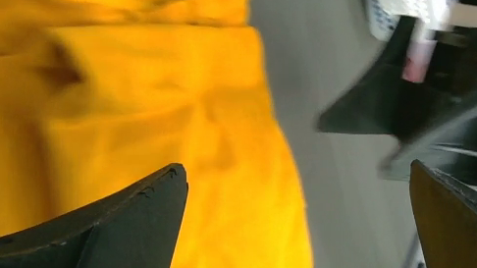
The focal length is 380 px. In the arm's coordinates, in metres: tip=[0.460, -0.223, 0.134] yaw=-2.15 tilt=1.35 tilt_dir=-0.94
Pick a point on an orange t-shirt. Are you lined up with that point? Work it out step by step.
Orange t-shirt: pixel (151, 111)
Going straight down, the gripper lands at: (119, 187)
Offset right in the picture ≈ -0.011 m, ignoring height (the point only appears right of the landing spot because of the viewpoint)
Offset up in the picture ≈ 0.035 m
Picture right, in the arm's axes = (cos(yaw), sin(yaw)) = (cos(-2.15), sin(-2.15)) = (-0.547, -0.837)
Picture up, in the arm's axes = (-sin(yaw), cos(yaw)) = (0.837, -0.547)
Move = offset right × picture right + offset up × picture up = -0.011 × (-0.547, -0.837) + 0.035 × (0.837, -0.547) = (0.035, -0.010) m
Goal = tip + move = (0.460, -0.223) + (0.035, -0.010) = (0.495, -0.233) m
Length of the move = √(0.035² + (-0.010)²) = 0.036 m
Lined up (within 0.02 m)? 0.036 ≥ 0.02, so no
